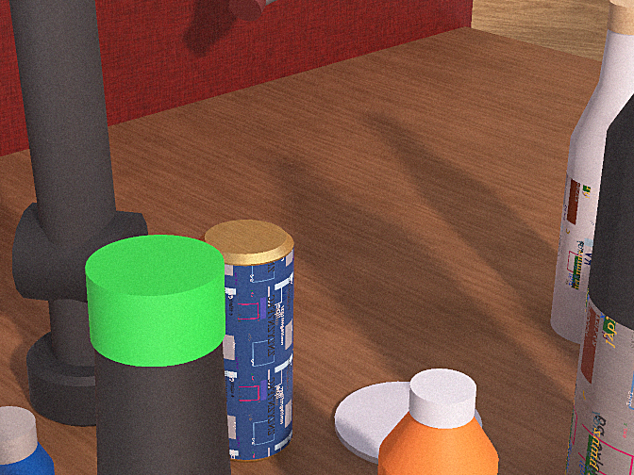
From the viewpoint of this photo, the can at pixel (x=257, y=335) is 67.3 centimetres away.
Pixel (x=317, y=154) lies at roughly 116.0 centimetres from the camera.
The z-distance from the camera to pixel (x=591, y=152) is 78.9 centimetres.
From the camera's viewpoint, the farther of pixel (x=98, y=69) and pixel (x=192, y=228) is pixel (x=192, y=228).
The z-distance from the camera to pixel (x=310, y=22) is 137.6 centimetres.
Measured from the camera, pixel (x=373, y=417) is 74.9 centimetres away.
